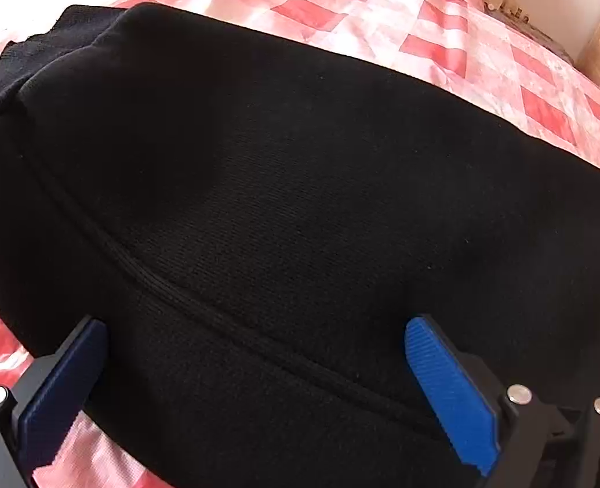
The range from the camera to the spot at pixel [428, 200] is 13.7 centimeters.
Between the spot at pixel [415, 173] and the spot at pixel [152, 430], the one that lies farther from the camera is the spot at pixel [415, 173].
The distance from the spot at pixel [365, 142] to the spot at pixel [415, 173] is 2.5 centimeters.
